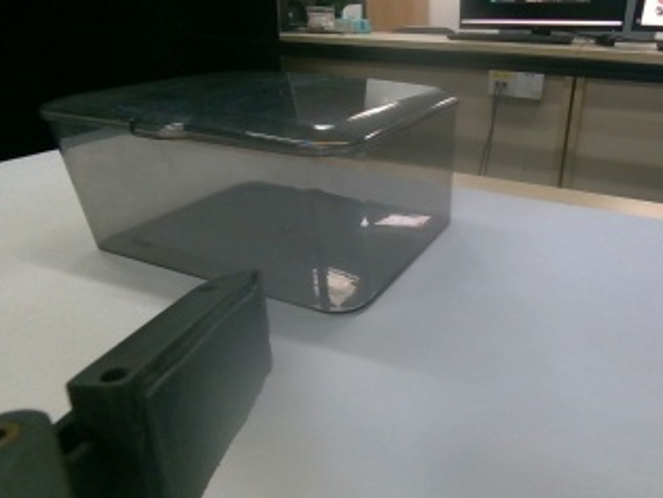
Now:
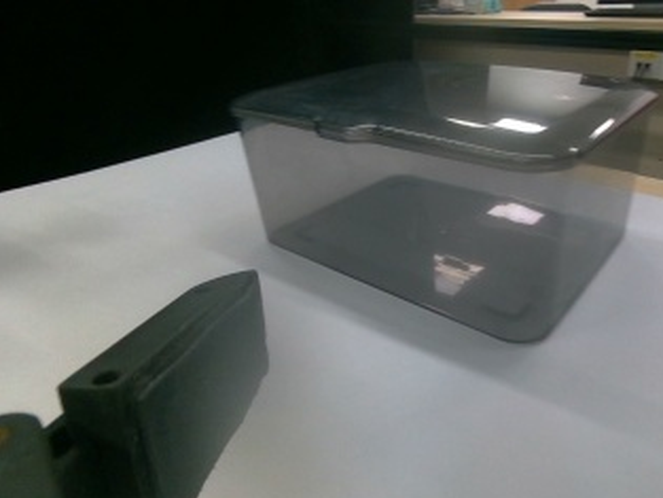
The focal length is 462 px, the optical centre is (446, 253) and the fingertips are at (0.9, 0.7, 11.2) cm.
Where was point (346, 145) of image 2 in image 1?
[164, 144]
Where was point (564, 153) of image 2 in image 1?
[359, 140]
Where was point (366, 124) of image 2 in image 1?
[180, 122]
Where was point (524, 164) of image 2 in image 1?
[320, 150]
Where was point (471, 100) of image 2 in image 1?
[289, 101]
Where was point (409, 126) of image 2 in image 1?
[221, 122]
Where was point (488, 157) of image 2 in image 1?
[287, 146]
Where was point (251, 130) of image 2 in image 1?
[67, 135]
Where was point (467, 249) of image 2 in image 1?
[300, 239]
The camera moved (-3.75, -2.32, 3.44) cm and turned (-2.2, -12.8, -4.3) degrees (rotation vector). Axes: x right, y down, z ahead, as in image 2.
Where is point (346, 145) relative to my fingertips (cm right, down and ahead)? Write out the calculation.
In image 1: (164, 144)
Lens distortion: small
Without the rotation = (164, 144) rotated by (2.2, 12.8, 4.3) degrees = (297, 121)
Shift in x = 297 − 346 = -49 px
Pixels from centre = 297 − 446 = -149 px
Depth = (focal length × move right − pixels from centre × move ahead) / shift = (462 × (-3.75) − (-149) × 3.44) / (-49) = (-1732.5 − (-512.56)) / (-49) = -1219.94 / (-49) = 24.9 cm
Right of the camera = (x − centre x) × depth / focal length = (346 − 446) × 24.9 / 462 = -5.4 cm
Down from the camera = (y − centre y) × depth / focal length = (145 − 253) × 24.9 / 462 = -5.8 cm
From the fingertips = (right, down, depth) − fingertips = (-5.4, -5.8, 24.9) − (0.9, 0.7, 11.2) = (-6.3, -6.5, 13.7) cm
Would closing now pinch that exact spot? no
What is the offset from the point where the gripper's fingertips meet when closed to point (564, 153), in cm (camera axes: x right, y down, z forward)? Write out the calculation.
In image 1: (359, 140)
Lens distortion: small
Without the rotation = (359, 140) rotated by (2.2, 12.8, 4.3) degrees = (472, 120)
Shift in x = 472 − 564 = -92 px
Pixels from centre = 472 − 446 = 26 px
Depth = (focal length × move right − pixels from centre × move ahead) / shift = (462 × (-3.75) − 26 × 3.44) / (-92) = (-1732.5 − 89.44) / (-92) = -1821.94 / (-92) = 19.8 cm
Right of the camera = (x − centre x) × depth / focal length = (564 − 446) × 19.8 / 462 = 5.1 cm
Down from the camera = (y − centre y) × depth / focal length = (153 − 253) × 19.8 / 462 = -4.3 cm
From the fingertips = (right, down, depth) − fingertips = (5.1, -4.3, 19.8) − (0.9, 0.7, 11.2) = (4.2, -5.0, 8.6) cm
Would closing now pinch that exact spot? no
